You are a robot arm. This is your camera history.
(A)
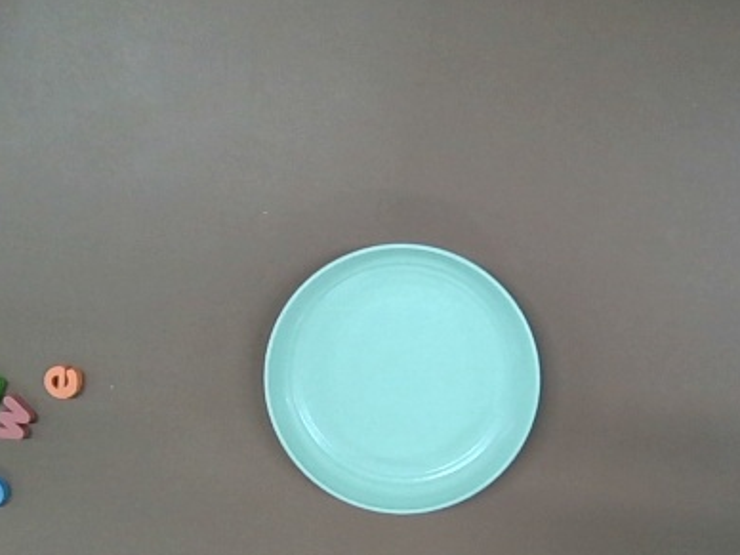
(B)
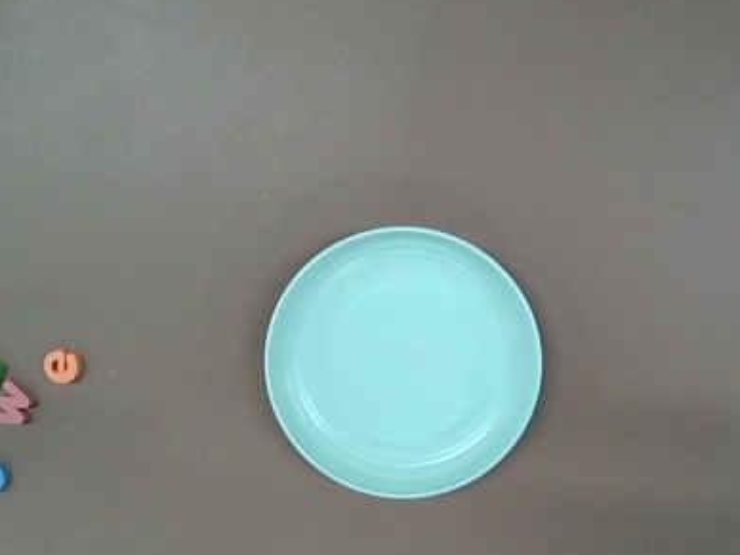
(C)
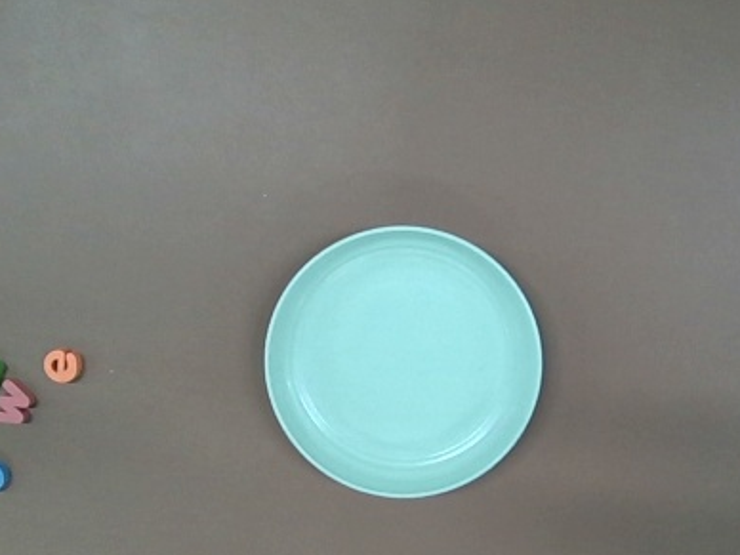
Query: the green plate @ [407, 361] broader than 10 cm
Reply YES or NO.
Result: YES
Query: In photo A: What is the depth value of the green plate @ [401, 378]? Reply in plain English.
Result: Along the camera's viewing axis, the green plate @ [401, 378] is 55.2 cm out.
